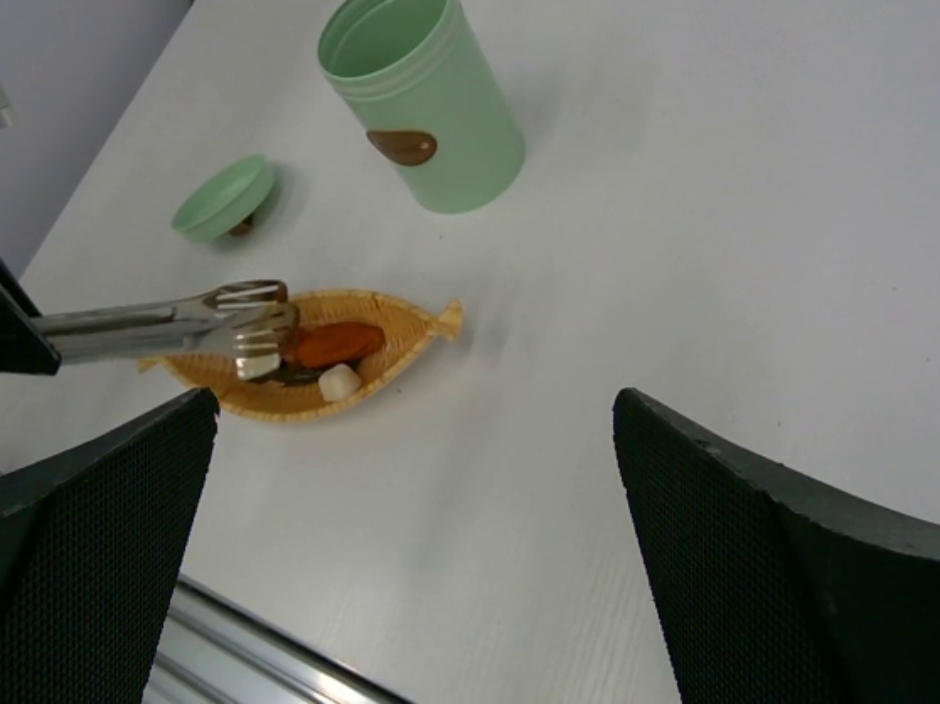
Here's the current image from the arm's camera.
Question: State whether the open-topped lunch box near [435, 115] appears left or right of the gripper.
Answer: right

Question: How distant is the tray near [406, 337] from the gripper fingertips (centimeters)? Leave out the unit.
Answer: 32.8

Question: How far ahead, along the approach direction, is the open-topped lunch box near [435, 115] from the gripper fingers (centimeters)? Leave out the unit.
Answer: 31.3

